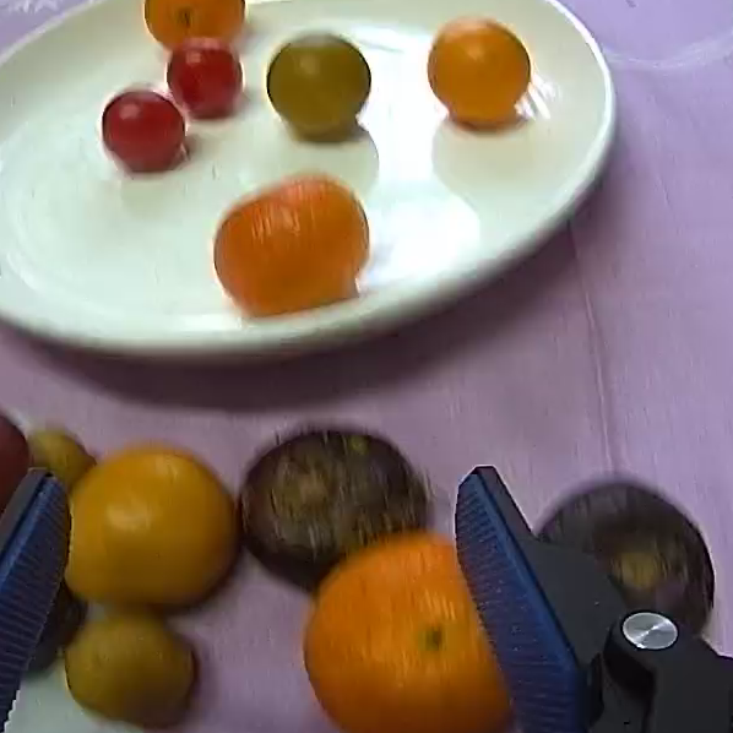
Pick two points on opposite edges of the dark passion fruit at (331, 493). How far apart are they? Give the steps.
True size ≈ 4.1 cm
Edge pixels: (244, 542), (403, 454)
Apparent size = √((403 − 244)² + (542 − 454)²) = 182 px
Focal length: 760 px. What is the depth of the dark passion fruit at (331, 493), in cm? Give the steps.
Depth = focal length × true size ÷ apparent size = 760 × 4.1 ÷ 182 = 17.1 cm
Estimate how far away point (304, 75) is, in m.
0.26
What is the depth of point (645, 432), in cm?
17.2
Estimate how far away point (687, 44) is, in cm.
28.0
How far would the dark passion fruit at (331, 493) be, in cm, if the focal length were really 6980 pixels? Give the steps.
Depth = focal length × true size ÷ apparent size = 6980 × 4.1 ÷ 182 = 157.2 cm
